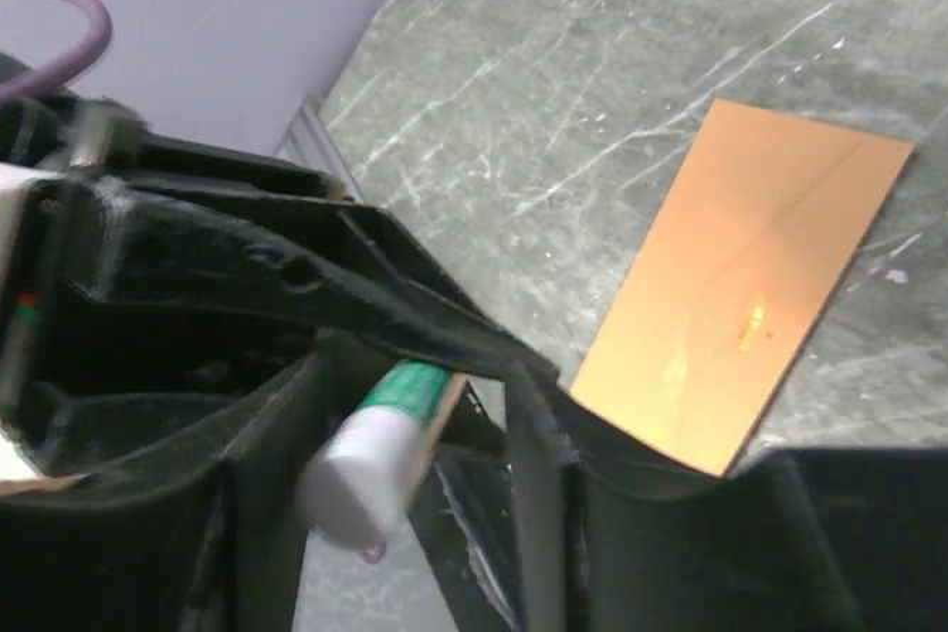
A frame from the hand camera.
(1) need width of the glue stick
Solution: Approximately 19 mm
